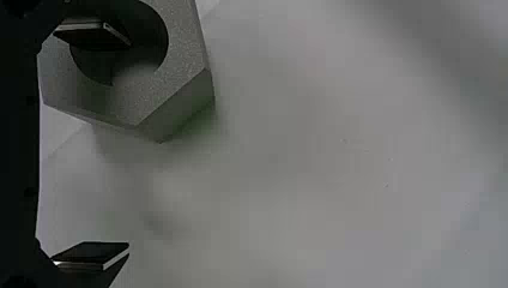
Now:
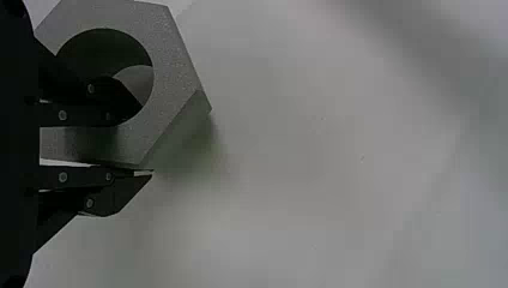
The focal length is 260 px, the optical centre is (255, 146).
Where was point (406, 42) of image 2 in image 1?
[444, 59]
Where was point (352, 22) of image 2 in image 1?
[386, 34]
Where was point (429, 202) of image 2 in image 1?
[457, 238]
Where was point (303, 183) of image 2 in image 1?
[320, 207]
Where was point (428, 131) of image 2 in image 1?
[461, 159]
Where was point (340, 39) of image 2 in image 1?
[371, 53]
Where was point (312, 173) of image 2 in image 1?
[329, 198]
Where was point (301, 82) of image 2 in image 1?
[325, 98]
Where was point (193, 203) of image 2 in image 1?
[202, 221]
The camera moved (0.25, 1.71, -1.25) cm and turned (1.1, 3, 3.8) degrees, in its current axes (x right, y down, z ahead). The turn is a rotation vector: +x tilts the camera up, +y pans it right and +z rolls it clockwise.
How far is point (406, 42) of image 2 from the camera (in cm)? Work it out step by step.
In image 1: (444, 59)
Lens distortion: small
Corrected for the turn = (444, 59) rotated by (-1.1, -3, -3.8) degrees = (417, 56)
Parallax in y = 56 − 42 = 14 px
Pixels from centre = 56 − 146 = -90 px
Depth = (focal length × move down − pixels from centre × move ahead) ÷ parallax = (260 × 1.71 − (-90) × (-1.25)) ÷ 14 = (444.6 − 112.5) ÷ 14 = 332.1 ÷ 14 = 23.7 cm
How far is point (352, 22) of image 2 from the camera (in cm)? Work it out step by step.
In image 1: (386, 34)
Lens distortion: small
Corrected for the turn = (386, 34) rotated by (-1.1, -3, -3.8) degrees = (361, 35)
Parallax in y = 35 − 22 = 13 px
Pixels from centre = 35 − 146 = -111 px
Depth = (focal length × move down − pixels from centre × move ahead) ÷ parallax = (260 × 1.71 − (-111) × (-1.25)) ÷ 13 = (444.6 − 138.75) ÷ 13 = 305.85 ÷ 13 = 23.5 cm
